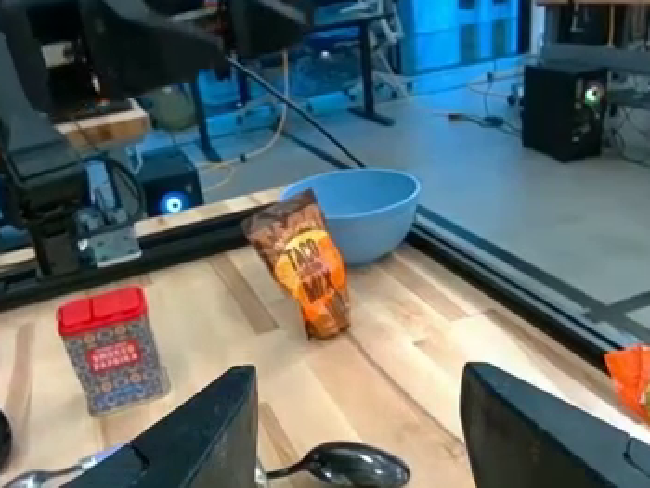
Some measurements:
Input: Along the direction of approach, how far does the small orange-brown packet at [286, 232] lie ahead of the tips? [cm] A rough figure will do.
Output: 40 centimeters
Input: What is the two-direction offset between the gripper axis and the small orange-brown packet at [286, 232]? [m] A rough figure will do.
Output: 0.03 meters left, 0.08 meters down
